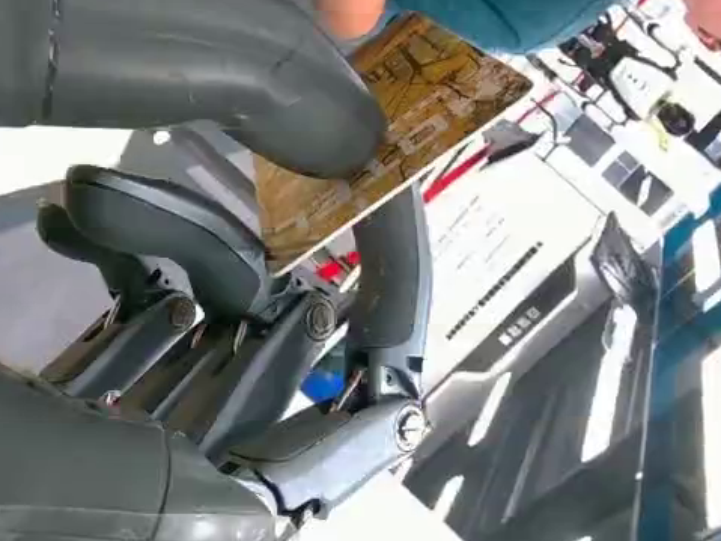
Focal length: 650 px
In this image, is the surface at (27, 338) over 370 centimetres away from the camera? No.
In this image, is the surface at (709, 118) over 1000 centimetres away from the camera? No.
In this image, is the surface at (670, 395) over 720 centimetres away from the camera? No.
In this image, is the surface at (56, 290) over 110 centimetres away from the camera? Yes.
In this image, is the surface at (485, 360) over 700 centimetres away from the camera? No.
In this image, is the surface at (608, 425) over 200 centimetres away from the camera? Yes.
